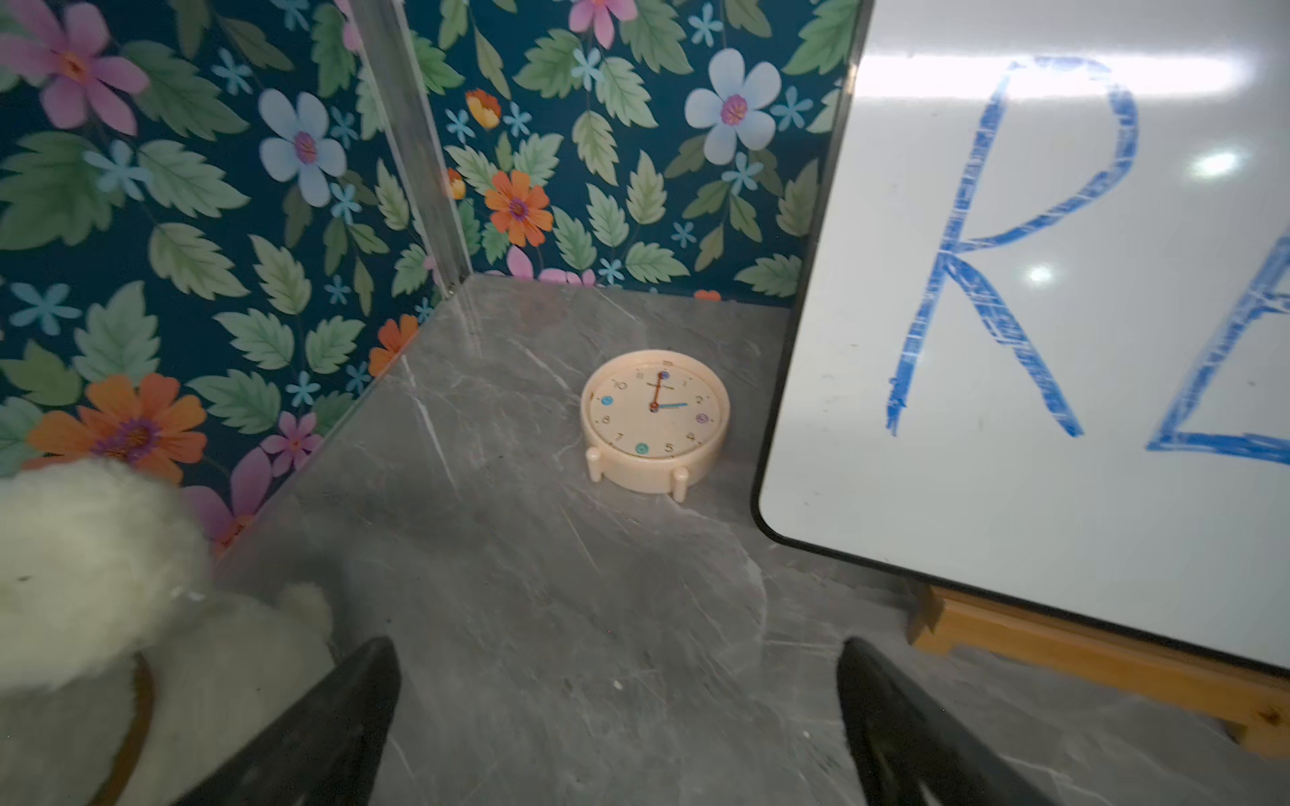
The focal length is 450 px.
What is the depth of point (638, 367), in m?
0.408
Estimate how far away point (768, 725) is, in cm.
25.3
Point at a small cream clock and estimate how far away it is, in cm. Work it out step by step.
Pixel: (654, 419)
Edges: (580, 403), (724, 439)
Span in the image = √((724 - 580)² + (439 - 403)²) = 148 px
True span ≈ 11.9 cm
Depth = focal length · true span / span in the image = 450 · 11.9 / 148 = 36.2 cm
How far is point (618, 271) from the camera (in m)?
0.571
